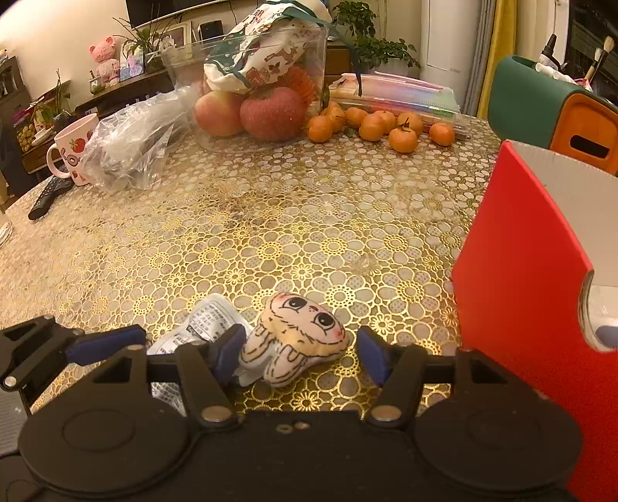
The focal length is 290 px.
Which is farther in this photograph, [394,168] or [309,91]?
[309,91]

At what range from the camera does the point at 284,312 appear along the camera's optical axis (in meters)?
0.134

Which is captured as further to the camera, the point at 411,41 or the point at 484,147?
the point at 411,41

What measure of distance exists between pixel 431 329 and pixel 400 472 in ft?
0.463

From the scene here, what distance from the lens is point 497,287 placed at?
117mm

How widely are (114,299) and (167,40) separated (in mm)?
1819

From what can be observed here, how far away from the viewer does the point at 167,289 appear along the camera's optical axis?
0.661ft

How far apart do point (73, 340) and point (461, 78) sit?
1.611 meters

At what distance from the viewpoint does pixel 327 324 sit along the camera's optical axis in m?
0.133

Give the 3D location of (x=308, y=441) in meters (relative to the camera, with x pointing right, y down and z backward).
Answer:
(0.001, 0.035, -0.049)

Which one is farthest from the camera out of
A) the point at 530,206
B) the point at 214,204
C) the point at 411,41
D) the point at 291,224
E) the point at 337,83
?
the point at 411,41

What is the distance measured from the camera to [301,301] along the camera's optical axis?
5.58 inches

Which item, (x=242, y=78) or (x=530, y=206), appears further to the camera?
(x=242, y=78)

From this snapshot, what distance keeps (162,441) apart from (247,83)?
1.096ft

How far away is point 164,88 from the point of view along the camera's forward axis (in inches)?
52.98

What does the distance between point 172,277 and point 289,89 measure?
0.852 ft

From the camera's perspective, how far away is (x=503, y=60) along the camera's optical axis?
22.8 centimetres

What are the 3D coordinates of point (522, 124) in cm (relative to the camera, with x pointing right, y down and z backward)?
(25.4, -16.2, -23.1)

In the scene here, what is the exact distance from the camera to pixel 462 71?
3.323 ft

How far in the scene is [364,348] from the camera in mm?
116

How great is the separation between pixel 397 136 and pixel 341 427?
31.8cm

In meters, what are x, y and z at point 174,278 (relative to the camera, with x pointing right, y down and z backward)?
(-0.100, 0.011, -0.208)

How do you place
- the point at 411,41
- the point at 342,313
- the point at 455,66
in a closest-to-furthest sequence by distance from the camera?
the point at 342,313
the point at 455,66
the point at 411,41
